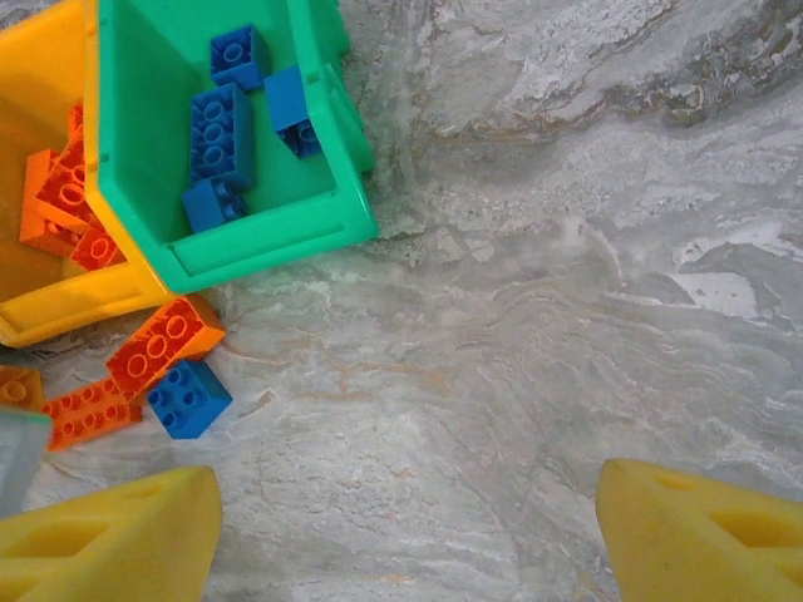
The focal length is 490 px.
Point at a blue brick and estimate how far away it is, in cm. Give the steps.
Pixel: (188, 400)
Edge pixels: (167, 374), (209, 424)
Size in pixels = sqrt((209 - 167)^2 + (424 - 374)^2) = 65 px
True size ≈ 3.6 cm
Depth = focal length * true size / size in pixels = 490 * 3.6 / 65 = 27.1 cm
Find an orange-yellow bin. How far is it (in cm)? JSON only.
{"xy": [52, 297], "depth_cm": 27.6}
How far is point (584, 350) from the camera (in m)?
0.230
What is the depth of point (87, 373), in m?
0.312
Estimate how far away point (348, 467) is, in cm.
24.8
